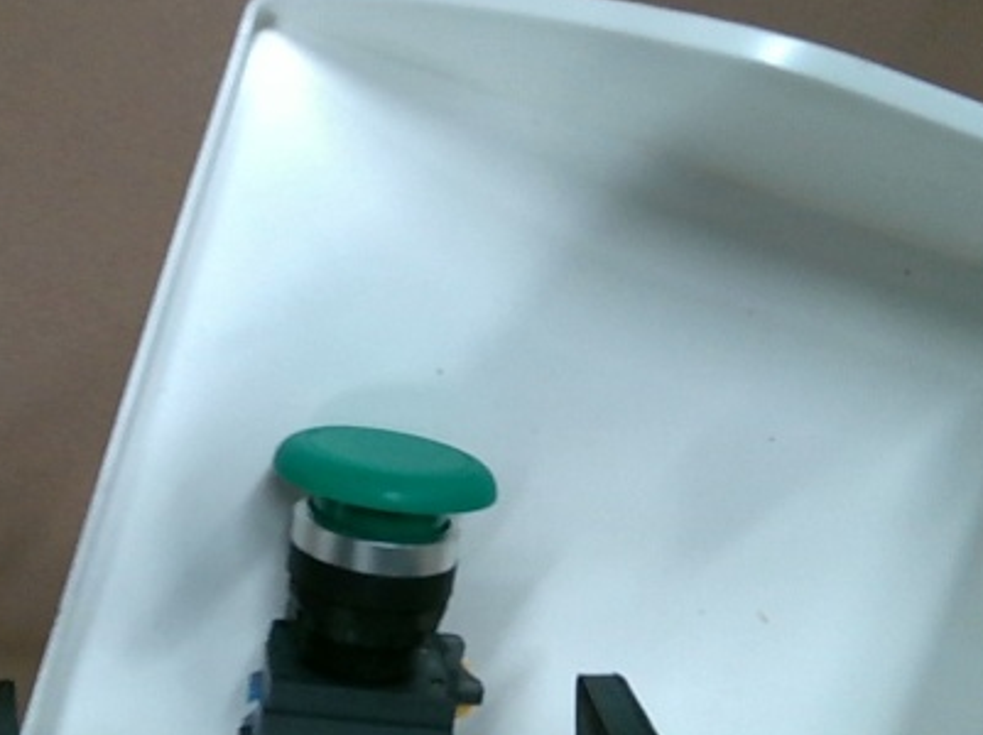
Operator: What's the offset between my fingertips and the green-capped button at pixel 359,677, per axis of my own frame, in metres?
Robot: 0.011m to the right; 0.004m up; 0.002m back
